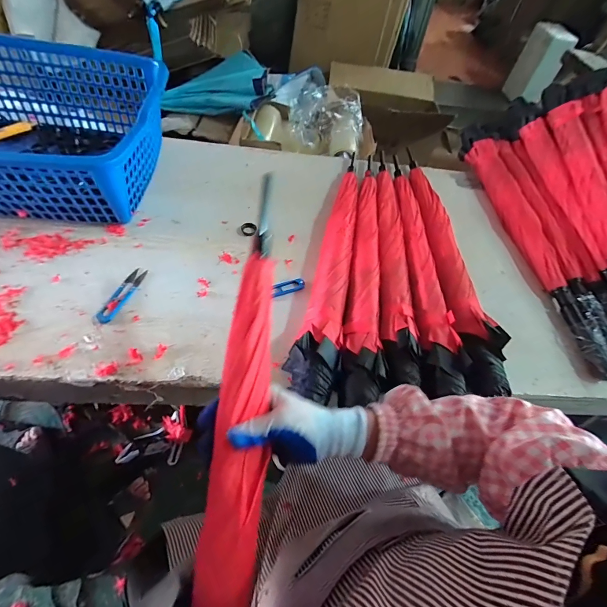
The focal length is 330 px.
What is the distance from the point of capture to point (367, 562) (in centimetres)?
35.0

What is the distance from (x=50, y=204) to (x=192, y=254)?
0.24 metres

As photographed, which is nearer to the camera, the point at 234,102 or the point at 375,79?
the point at 234,102

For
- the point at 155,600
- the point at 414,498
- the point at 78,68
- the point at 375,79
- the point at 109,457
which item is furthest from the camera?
the point at 375,79

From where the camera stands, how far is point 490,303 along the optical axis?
2.194 ft

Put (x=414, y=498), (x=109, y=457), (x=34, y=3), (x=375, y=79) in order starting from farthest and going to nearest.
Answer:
(x=375, y=79) > (x=34, y=3) > (x=109, y=457) > (x=414, y=498)

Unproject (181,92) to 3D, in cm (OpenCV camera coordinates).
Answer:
(-48.2, -83.5, 130.6)

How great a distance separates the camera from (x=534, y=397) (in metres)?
0.54

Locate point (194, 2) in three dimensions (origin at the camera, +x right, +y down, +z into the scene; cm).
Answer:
(-39.3, -108.4, 119.1)

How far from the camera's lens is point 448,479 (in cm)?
34.6

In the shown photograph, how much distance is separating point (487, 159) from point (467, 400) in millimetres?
694

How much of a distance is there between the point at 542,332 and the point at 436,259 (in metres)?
0.23

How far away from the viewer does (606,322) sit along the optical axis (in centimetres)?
58.0

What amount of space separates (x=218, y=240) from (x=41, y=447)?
35.44 inches

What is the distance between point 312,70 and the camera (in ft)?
5.15

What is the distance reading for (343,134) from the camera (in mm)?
1207

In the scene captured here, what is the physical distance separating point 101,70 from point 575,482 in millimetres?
941

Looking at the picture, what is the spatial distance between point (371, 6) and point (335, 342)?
181.5 cm

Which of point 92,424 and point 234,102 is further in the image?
point 234,102

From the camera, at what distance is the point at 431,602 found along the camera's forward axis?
325 millimetres

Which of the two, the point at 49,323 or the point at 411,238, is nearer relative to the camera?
the point at 49,323

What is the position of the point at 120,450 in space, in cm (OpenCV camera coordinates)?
(-57.3, 46.2, 103.5)

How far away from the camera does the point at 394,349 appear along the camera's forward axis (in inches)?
19.71
